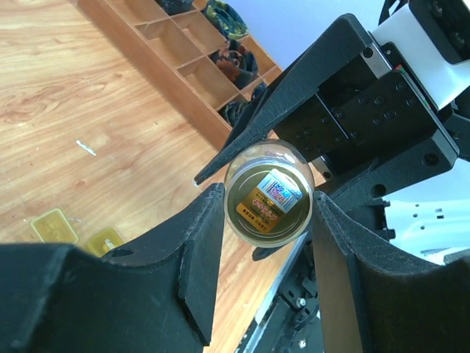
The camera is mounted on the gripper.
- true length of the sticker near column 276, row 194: 2.6 cm
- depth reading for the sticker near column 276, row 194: 14.1 cm
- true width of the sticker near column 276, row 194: 1.8 cm
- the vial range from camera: 14.1 cm
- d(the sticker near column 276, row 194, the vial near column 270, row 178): 0.8 cm
